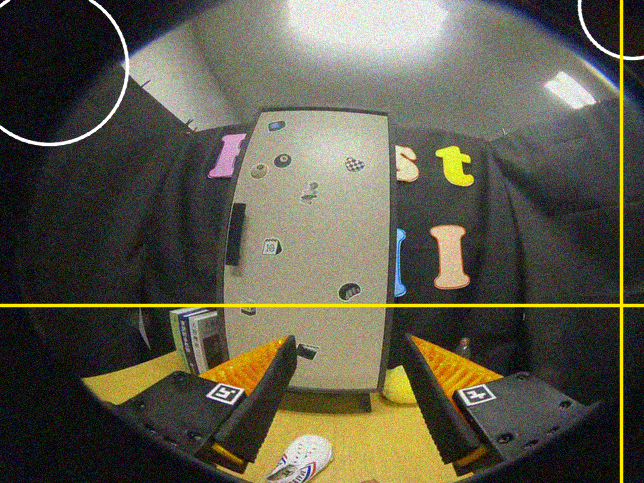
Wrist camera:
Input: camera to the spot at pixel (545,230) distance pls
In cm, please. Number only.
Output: 49.9
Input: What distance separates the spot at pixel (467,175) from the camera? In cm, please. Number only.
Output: 83.4
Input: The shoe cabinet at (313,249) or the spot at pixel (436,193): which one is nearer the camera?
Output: shoe cabinet at (313,249)
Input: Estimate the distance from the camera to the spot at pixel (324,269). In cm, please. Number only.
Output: 40.1
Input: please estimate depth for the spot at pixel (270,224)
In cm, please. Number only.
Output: 41.7
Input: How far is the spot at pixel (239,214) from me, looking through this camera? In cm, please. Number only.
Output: 42.1
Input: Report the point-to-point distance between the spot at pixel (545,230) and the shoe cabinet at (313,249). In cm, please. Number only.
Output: 82.0
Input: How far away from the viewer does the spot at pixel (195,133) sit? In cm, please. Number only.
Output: 101.6
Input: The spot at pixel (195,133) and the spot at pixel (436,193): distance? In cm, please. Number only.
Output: 136.1
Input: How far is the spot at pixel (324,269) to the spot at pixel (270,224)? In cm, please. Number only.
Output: 14.0
